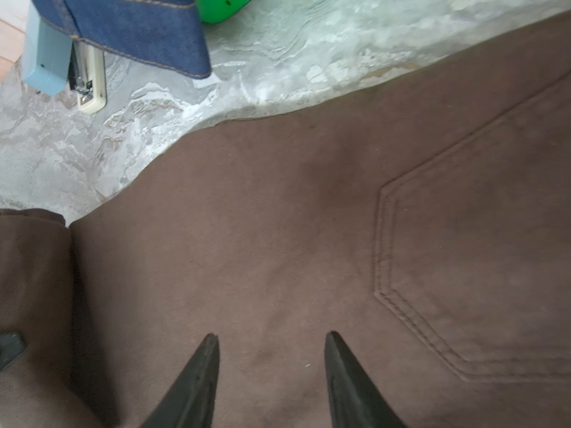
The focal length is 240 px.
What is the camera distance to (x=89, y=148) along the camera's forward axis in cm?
28.5

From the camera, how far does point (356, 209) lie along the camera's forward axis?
0.15 meters

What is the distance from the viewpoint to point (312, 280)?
0.17 metres

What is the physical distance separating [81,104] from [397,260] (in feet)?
1.21

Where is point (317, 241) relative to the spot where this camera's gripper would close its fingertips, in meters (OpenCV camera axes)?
(0.028, -0.032, 0.069)

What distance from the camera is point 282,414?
18.1 centimetres

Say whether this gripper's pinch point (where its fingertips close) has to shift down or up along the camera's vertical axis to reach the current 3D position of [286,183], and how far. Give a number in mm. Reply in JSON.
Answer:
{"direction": "up", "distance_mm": 69}

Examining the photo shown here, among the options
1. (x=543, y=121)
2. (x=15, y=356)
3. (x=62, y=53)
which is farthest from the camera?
(x=62, y=53)

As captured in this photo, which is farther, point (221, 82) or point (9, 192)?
point (9, 192)

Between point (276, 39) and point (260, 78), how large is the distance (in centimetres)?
3.1

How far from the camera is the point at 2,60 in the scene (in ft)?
1.22

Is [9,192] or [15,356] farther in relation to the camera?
[9,192]

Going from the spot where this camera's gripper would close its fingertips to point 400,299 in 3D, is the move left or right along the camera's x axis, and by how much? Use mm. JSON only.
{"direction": "right", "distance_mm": 75}

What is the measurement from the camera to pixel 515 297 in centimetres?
13.1

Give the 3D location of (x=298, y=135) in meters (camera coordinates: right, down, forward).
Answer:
(0.008, -0.050, 0.163)

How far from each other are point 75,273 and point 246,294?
230 mm

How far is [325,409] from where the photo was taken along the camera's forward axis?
16.8 centimetres

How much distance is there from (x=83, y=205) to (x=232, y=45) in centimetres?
26.3

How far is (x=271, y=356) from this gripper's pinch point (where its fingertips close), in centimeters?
10.5

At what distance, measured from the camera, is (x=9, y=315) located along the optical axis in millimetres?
190

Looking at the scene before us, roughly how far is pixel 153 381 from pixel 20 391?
98mm

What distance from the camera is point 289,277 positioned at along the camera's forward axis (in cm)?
17.5

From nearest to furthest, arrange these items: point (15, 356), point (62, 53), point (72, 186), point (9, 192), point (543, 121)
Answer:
1. point (543, 121)
2. point (15, 356)
3. point (62, 53)
4. point (72, 186)
5. point (9, 192)

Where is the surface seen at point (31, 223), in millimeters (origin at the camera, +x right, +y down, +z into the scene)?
(-263, 9, 230)

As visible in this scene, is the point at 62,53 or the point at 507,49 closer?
the point at 507,49

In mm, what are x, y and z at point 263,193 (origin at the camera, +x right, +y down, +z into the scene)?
(-18, -15, 178)

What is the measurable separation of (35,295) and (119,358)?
3.82 inches
